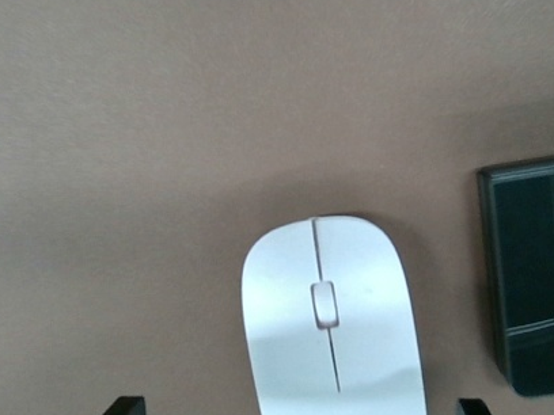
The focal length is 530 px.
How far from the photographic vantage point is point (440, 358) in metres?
0.191

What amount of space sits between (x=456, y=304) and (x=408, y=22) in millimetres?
100

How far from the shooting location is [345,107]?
0.179m

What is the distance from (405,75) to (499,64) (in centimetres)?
3.1

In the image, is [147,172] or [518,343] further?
[147,172]

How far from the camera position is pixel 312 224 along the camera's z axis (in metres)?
0.173

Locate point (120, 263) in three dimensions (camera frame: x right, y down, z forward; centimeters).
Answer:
(-5.7, 2.1, 20.0)

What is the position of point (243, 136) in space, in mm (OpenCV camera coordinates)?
(-11, -24, 186)

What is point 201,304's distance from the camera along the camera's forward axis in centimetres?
20.0

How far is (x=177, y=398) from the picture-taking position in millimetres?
209

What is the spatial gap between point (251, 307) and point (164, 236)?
1.75 inches

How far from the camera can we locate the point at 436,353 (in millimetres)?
191

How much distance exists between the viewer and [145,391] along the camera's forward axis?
8.25 inches

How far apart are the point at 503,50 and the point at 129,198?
139mm

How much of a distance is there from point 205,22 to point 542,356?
16.1 centimetres

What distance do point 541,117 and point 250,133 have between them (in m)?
0.099

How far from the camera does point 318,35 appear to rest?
0.577 feet

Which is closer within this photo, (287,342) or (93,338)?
(287,342)

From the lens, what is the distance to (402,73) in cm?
17.5

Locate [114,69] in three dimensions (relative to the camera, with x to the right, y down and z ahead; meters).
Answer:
(-0.054, -0.047, 0.187)

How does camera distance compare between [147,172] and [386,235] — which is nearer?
[386,235]
